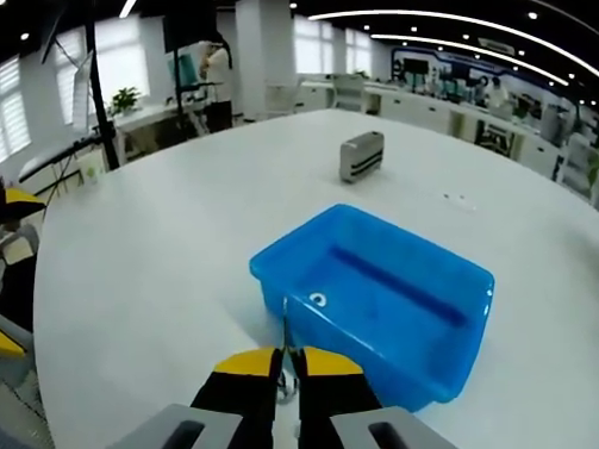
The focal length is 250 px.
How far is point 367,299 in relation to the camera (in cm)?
21.3

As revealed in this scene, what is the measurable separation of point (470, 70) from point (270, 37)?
388.5cm

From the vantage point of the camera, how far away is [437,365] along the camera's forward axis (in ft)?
0.502

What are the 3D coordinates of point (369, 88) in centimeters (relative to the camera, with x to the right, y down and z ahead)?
(85.8, -162.0, 263.0)

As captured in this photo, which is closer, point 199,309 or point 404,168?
point 199,309

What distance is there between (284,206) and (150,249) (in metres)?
0.188

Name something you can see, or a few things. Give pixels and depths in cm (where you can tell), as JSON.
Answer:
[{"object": "container", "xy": [420, 320], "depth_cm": 19.0}, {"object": "tweezers", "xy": [284, 332]}]

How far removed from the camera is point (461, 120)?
2.379 meters

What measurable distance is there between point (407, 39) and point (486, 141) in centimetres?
323.5

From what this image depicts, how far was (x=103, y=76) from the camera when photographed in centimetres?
257.1

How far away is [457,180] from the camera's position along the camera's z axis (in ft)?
1.431

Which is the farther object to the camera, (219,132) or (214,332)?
(219,132)

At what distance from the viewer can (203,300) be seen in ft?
0.698

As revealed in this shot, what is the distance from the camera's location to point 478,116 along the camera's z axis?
199.4cm

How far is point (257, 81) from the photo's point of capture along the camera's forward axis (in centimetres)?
366.6

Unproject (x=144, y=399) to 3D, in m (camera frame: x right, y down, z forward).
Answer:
(-0.113, 0.130, 0.127)

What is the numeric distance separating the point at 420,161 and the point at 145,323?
0.581m

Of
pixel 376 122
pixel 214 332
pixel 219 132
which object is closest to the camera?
pixel 214 332
